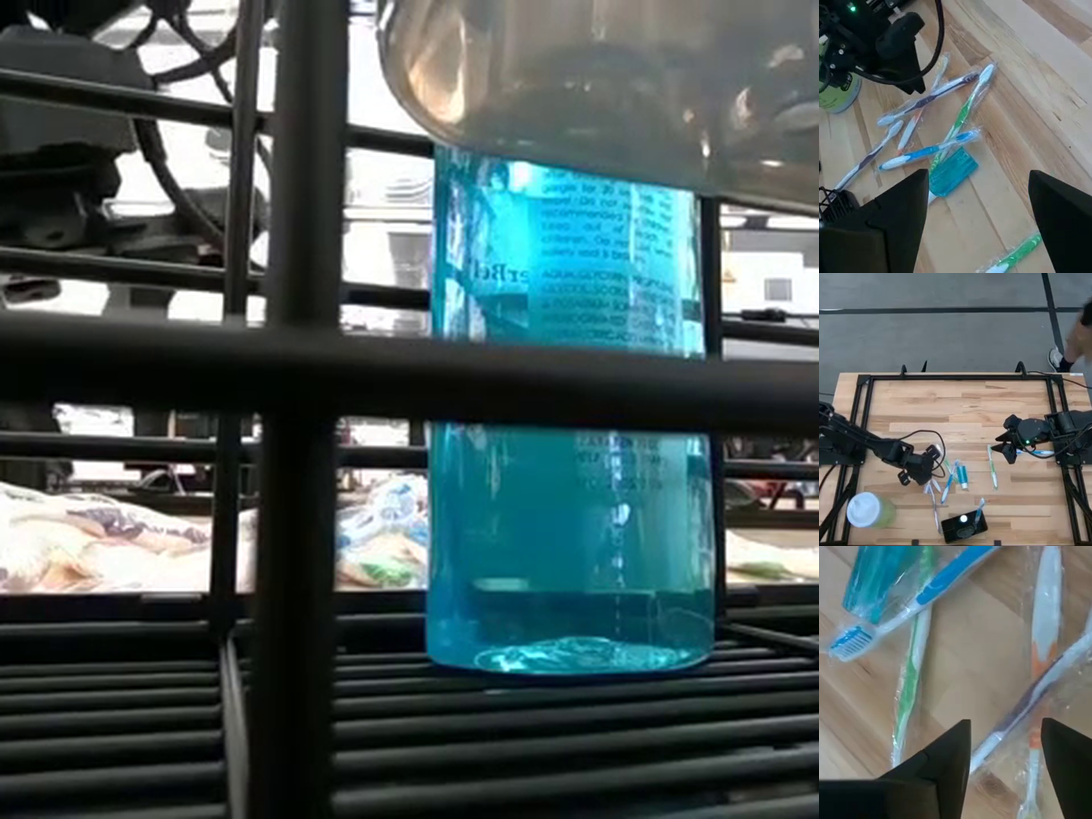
The side offset from the fingertips to the purple-handled toothbrush at (1015,716) works out to 0.2 inches right.
To be level with the purple-handled toothbrush at (1015,716), the gripper must still advance 0.7 inches.
